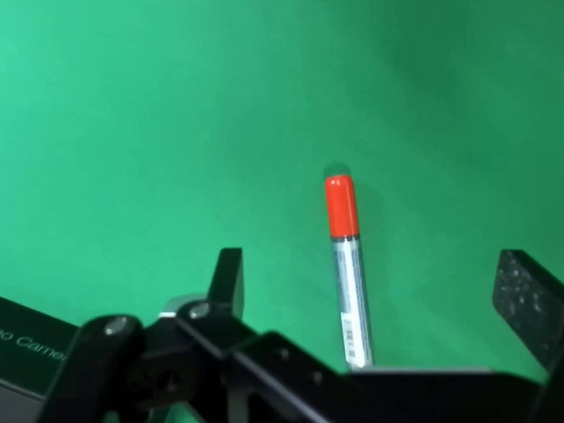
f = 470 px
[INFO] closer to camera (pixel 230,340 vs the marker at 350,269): pixel 230,340
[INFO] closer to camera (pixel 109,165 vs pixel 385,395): pixel 385,395
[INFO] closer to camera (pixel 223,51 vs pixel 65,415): pixel 65,415
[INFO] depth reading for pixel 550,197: 11in
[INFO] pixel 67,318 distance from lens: 13in
